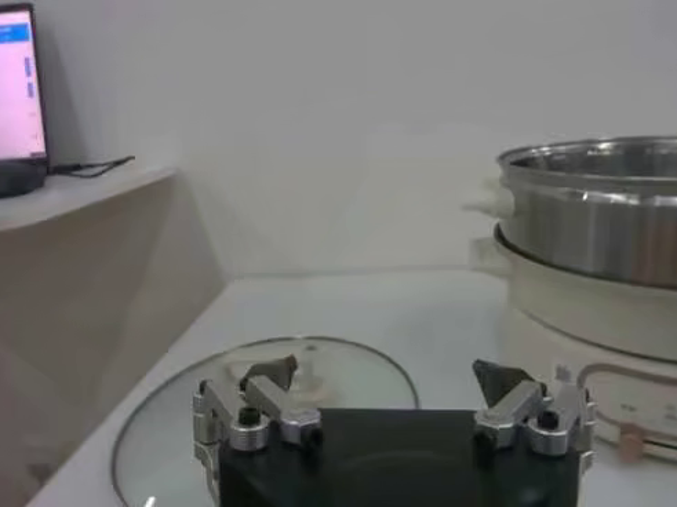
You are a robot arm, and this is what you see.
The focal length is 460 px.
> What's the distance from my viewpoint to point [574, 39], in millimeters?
626 mm
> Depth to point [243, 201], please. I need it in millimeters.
780 mm
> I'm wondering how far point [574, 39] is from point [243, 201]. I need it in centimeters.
56.6 cm
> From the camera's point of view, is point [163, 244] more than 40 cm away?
Yes
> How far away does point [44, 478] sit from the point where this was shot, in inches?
41.6 in
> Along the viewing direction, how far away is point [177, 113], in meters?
0.747 m
